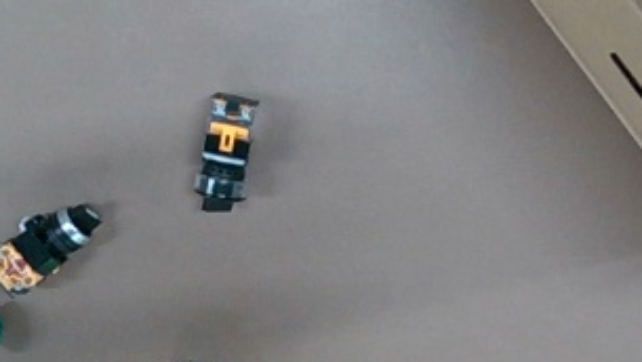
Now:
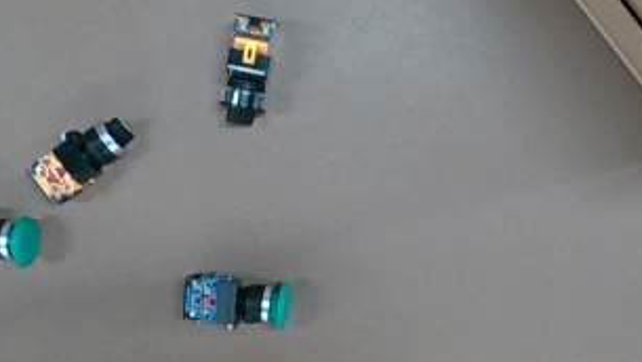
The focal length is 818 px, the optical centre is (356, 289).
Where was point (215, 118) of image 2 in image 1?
[190, 202]
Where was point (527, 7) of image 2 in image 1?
[534, 84]
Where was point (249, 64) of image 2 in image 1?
[227, 152]
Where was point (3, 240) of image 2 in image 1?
out of view
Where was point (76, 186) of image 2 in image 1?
[38, 278]
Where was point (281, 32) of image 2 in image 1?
[261, 110]
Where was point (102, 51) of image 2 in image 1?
[63, 129]
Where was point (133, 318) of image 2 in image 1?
out of view
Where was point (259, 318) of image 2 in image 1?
out of view
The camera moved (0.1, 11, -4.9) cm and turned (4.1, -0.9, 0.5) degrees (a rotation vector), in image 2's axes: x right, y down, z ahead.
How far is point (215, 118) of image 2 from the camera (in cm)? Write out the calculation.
Same point in image 1: (190, 202)
Lens distortion: small
Without the rotation = (190, 202) rotated by (-4.1, 0.9, -0.5) degrees = (204, 262)
Shift in y = 262 − 118 = 144 px
Pixels from centre = 262 − 289 = -27 px
Depth = (focal length × move down − pixels from centre × move ahead) / shift = (818 × 11 − (-27) × (-4.9)) / 144 = (8998 − 132.3) / 144 = 8865.7 / 144 = 61.6 cm
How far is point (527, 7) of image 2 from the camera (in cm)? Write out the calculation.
Same point in image 1: (534, 84)
Lens distortion: small
Without the rotation = (534, 84) rotated by (-4.1, 0.9, -0.5) degrees = (543, 143)
Shift in y = 143 − 7 = 136 px
Pixels from centre = 143 − 289 = -146 px
Depth = (focal length × move down − pixels from centre × move ahead) / shift = (818 × 11 − (-146) × (-4.9)) / 136 = (8998 − 715.4) / 136 = 8282.6 / 136 = 60.9 cm
